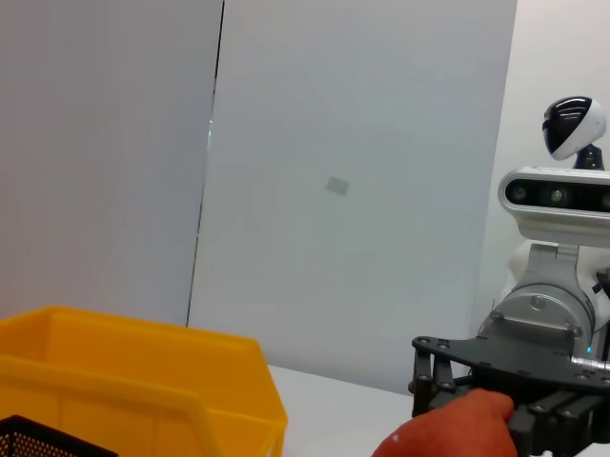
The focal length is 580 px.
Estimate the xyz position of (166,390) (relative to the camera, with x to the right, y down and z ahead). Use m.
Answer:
(-0.078, 0.094, 0.344)

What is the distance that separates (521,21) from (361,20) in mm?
1876

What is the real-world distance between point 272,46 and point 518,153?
1.830 meters

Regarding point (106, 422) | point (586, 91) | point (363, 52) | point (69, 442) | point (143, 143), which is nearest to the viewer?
point (69, 442)

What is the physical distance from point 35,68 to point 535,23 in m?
2.320

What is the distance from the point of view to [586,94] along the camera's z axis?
7.640 ft

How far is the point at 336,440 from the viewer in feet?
1.940

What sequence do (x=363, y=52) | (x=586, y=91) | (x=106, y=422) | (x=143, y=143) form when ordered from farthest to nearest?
1. (x=586, y=91)
2. (x=363, y=52)
3. (x=143, y=143)
4. (x=106, y=422)

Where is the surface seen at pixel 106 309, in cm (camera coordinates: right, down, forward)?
(-22.1, 9.0, 67.0)

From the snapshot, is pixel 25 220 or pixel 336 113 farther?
pixel 336 113

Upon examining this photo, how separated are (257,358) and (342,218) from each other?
38.6 centimetres

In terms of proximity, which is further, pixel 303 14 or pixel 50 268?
pixel 303 14

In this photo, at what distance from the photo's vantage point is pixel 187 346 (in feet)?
1.568

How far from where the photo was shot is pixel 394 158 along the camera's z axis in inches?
31.58

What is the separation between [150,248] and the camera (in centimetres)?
74.9

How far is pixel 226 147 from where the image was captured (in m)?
0.858

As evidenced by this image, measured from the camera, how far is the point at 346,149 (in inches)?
32.16

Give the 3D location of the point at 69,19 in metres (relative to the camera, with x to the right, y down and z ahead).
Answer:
(-0.213, -0.197, 0.543)

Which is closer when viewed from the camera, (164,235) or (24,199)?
(24,199)

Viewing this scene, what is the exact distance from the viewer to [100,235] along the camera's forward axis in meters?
0.639

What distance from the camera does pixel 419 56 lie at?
78.7 centimetres

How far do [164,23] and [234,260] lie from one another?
342mm

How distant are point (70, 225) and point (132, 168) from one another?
0.120m
